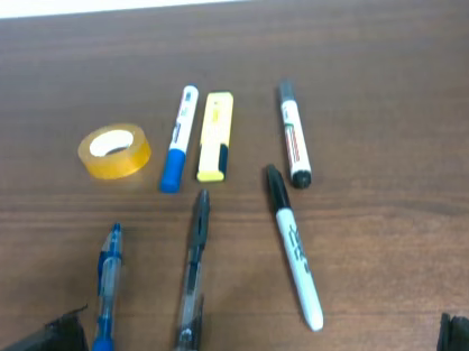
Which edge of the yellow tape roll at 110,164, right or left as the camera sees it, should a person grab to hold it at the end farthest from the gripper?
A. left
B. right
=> A. left
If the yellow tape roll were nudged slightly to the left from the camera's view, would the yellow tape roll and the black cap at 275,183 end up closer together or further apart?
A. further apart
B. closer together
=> A. further apart
